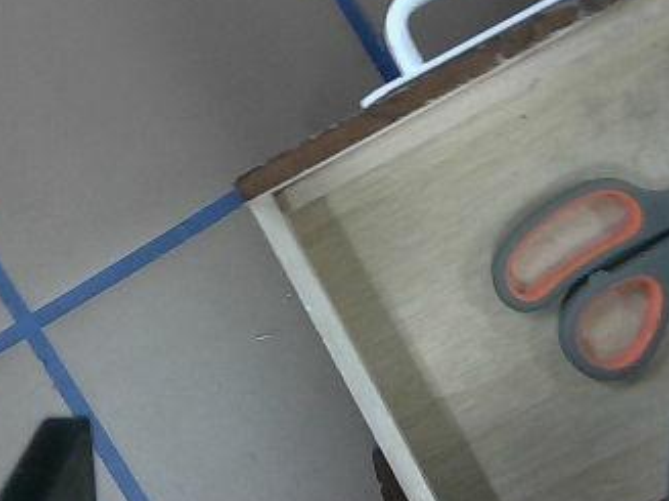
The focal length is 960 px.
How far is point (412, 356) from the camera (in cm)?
40.3
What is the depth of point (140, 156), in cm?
52.0
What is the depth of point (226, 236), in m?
0.52
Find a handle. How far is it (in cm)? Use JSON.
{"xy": [586, 228], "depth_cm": 40.1}
